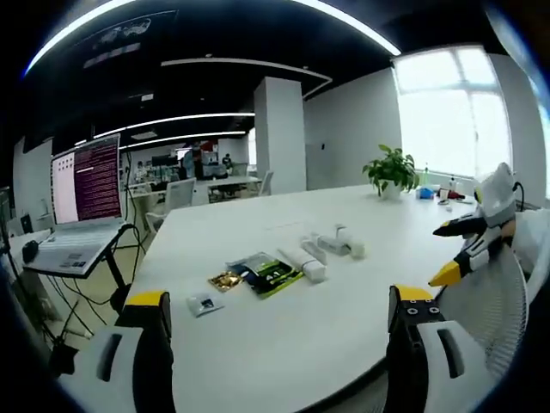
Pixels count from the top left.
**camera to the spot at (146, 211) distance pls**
217.3 centimetres

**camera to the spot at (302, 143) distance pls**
337.1 centimetres

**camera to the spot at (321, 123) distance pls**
379.8 centimetres

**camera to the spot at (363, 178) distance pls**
298.2 centimetres

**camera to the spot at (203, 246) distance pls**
54.4 centimetres

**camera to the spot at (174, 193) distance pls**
162.4 centimetres

